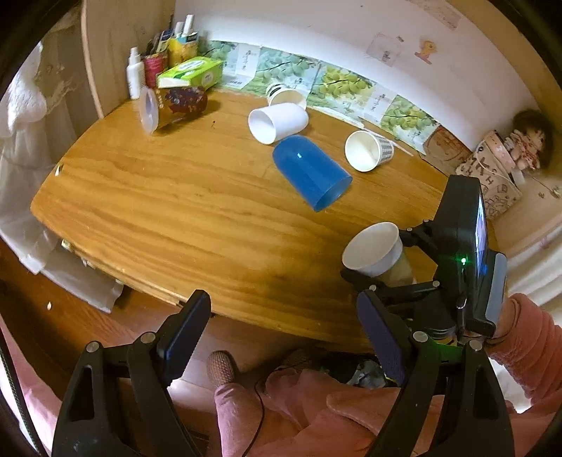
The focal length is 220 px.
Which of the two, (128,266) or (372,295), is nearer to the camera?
(372,295)

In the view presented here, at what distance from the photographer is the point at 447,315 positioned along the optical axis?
13.0 cm

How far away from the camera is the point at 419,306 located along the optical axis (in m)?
0.153

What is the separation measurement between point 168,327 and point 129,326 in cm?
96.4

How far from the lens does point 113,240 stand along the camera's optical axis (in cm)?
20.7

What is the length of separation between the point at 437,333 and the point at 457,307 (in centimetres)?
2.8

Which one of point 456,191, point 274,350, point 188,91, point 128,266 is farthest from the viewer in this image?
point 274,350

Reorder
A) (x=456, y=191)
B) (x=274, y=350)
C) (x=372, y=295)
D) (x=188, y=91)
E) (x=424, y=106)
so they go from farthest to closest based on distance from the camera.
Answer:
1. (x=274, y=350)
2. (x=424, y=106)
3. (x=188, y=91)
4. (x=456, y=191)
5. (x=372, y=295)

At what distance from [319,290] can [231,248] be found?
11.1 centimetres

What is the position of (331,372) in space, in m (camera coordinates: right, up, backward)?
(0.203, -0.553, -0.730)

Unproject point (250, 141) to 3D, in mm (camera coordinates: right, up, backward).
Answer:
(-51, 153, -332)

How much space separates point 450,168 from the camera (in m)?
0.506

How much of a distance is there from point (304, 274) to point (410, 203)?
0.266 m

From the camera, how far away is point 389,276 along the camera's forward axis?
0.198 meters

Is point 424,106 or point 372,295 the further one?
point 424,106

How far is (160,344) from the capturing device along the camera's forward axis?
0.067 meters

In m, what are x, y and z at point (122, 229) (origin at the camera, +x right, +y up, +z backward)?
(-0.197, 0.006, -0.216)

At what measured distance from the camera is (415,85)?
1.198 ft

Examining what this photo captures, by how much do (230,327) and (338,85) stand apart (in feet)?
3.075

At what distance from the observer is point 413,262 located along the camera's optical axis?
0.965ft

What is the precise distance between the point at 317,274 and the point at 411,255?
0.171 metres

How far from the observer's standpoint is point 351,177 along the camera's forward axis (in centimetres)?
26.6

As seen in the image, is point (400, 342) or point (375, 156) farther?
point (375, 156)
